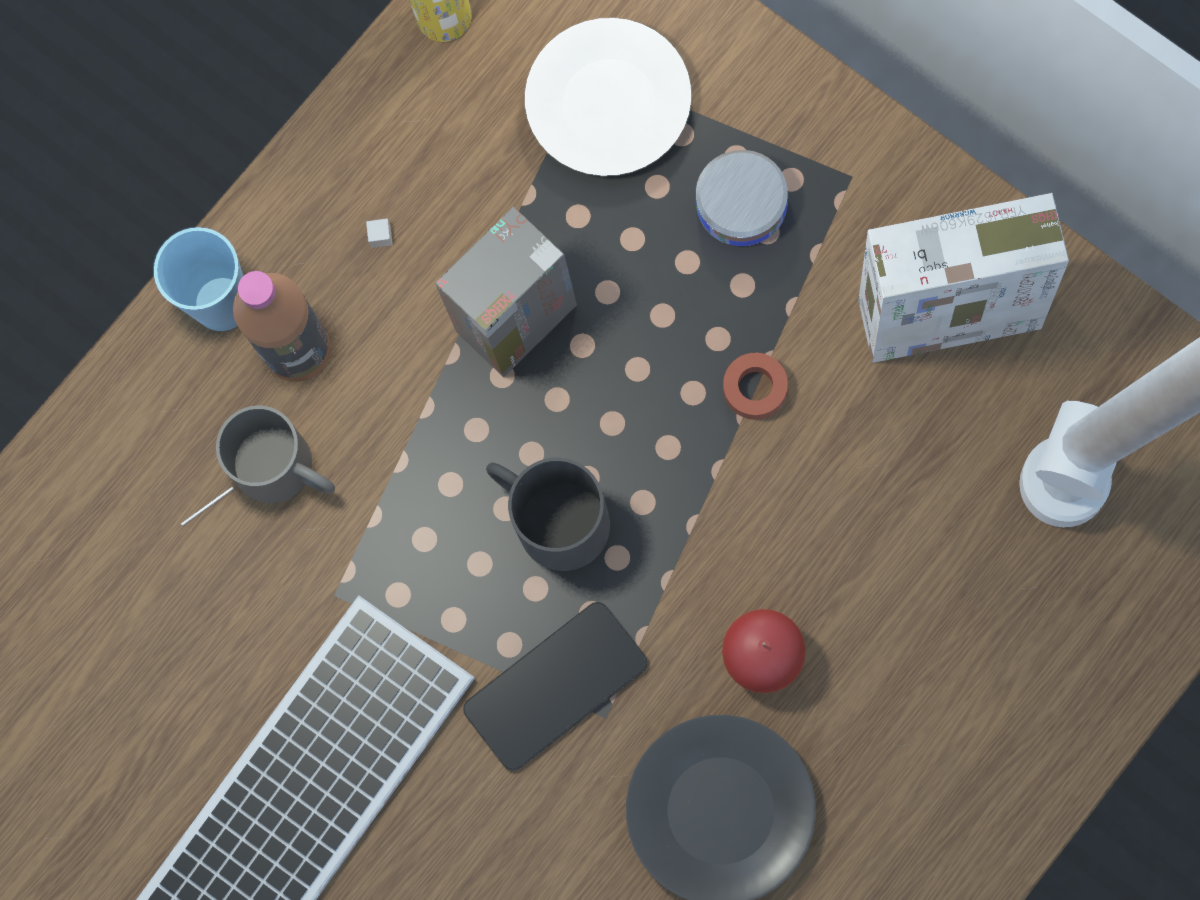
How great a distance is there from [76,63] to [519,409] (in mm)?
1323

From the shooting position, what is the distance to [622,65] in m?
2.422

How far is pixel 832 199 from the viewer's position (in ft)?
7.824

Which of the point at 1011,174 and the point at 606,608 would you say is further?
the point at 1011,174

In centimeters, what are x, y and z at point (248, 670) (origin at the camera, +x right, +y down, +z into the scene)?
(-32.0, 20.1, 232.1)

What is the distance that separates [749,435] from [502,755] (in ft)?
1.209

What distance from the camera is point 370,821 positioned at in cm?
227.4

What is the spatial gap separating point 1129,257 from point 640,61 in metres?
0.574

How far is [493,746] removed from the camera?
7.491 feet

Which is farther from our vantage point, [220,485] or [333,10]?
[333,10]

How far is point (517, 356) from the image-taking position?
92.48 inches

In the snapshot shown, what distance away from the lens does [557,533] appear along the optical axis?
232.7 centimetres

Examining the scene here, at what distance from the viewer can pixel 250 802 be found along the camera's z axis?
2277 millimetres

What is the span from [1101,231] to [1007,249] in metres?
0.513

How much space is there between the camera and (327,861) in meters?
2.263

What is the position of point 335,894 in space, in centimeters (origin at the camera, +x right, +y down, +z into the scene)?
(-23.5, 39.6, 227.1)

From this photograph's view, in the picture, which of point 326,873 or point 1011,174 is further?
point 1011,174

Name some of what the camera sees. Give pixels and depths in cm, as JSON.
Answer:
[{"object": "cup", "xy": [200, 276], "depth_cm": 238.2}, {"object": "can", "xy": [741, 197], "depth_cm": 235.4}]
